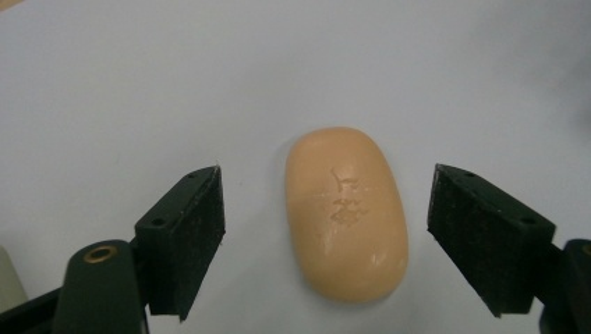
Point (239, 306) is at a depth of 149 mm.
Checking the soap at pixel (347, 212) against point (20, 105), the one with less depth is the soap at pixel (347, 212).
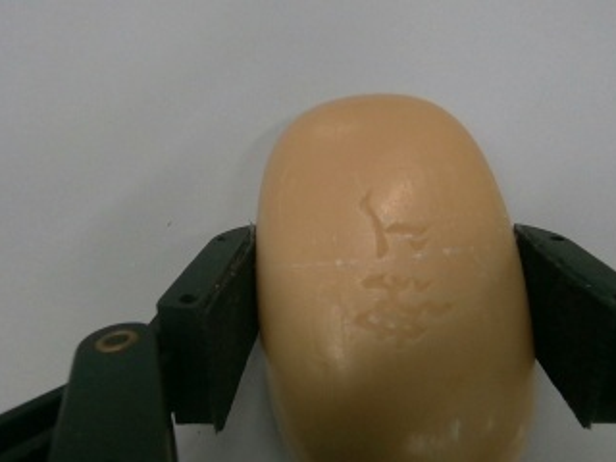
The peach soap bar at pixel (395, 280) is at a depth of 72 mm.
Checking point (35, 178) against point (395, 395), the one with less depth is point (395, 395).
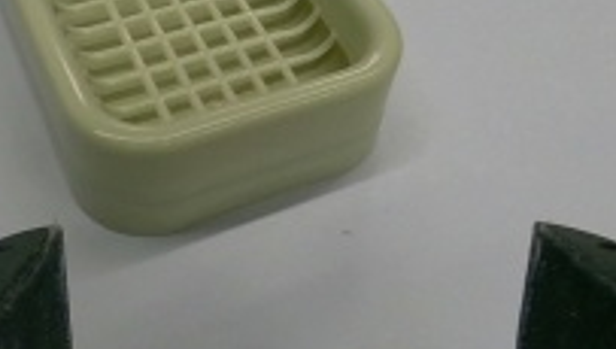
Point (138, 314) is at a depth of 145 mm.
Checking point (241, 274) against point (599, 198), the one with less depth is point (241, 274).
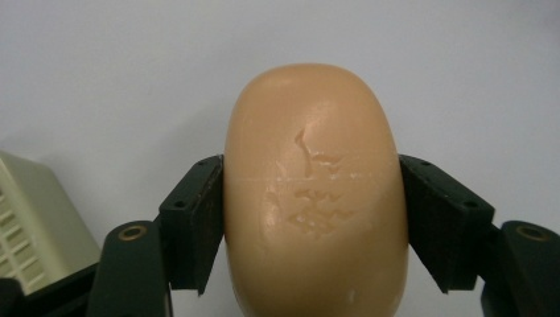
The soap dish at pixel (32, 225) is at a depth of 122 mm.
Checking point (251, 24) against point (23, 167), the one with less depth is point (23, 167).
